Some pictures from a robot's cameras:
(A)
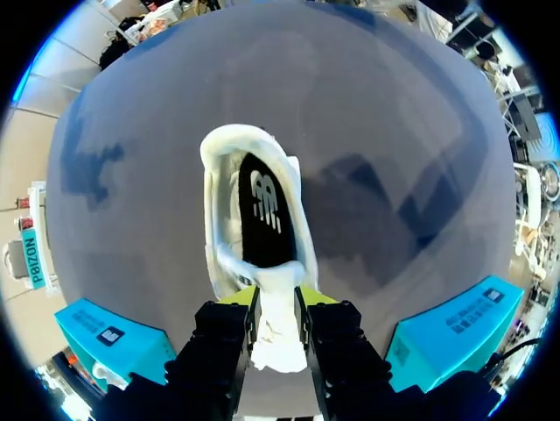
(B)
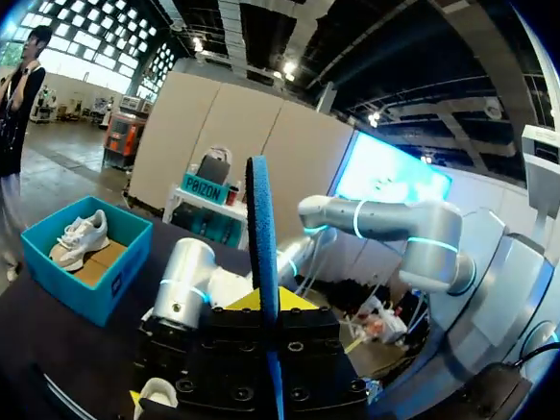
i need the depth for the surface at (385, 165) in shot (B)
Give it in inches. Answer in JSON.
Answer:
{"result_in": 64.9}
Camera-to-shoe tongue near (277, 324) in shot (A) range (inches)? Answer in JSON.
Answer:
{"result_in": 5.1}
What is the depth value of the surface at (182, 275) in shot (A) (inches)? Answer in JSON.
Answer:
{"result_in": 9.0}
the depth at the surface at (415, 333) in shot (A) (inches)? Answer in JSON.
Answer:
{"result_in": 7.3}
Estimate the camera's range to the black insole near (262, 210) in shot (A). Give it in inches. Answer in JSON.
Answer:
{"result_in": 7.1}
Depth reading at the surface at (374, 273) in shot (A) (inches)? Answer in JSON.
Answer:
{"result_in": 8.6}
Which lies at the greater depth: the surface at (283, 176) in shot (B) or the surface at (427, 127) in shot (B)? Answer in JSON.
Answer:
{"result": "surface at (427, 127) in shot (B)"}
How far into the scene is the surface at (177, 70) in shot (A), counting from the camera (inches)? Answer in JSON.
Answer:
{"result_in": 8.1}
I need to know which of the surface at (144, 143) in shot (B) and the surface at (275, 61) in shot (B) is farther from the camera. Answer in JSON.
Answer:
{"result": "surface at (275, 61) in shot (B)"}
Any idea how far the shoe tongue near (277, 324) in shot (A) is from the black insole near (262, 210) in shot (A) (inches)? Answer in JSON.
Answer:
{"result_in": 4.2}
